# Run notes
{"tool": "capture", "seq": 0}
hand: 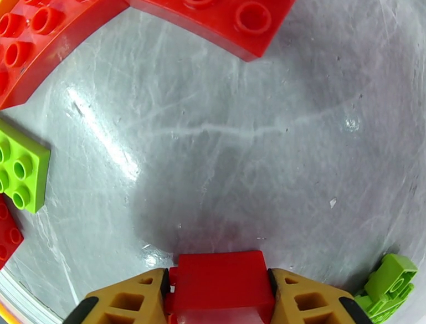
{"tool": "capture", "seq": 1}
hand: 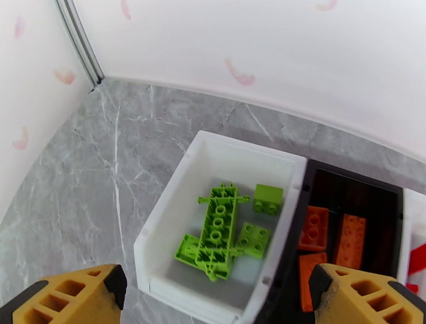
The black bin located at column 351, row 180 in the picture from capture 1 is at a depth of 7.9 inches.
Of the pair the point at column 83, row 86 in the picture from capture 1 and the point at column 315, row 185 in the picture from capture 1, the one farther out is the point at column 83, row 86 in the picture from capture 1.
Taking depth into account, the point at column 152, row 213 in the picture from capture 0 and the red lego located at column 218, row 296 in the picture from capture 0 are 1.7 inches apart.
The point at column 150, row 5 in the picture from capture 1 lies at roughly 12.9 inches from the camera.
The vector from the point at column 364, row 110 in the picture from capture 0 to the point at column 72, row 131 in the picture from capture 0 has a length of 4.8 inches.
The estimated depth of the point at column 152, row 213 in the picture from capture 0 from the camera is 3.6 inches.
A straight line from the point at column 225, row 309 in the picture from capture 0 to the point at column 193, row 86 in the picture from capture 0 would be 3.1 inches long.
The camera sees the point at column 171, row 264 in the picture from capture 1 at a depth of 9.7 inches.
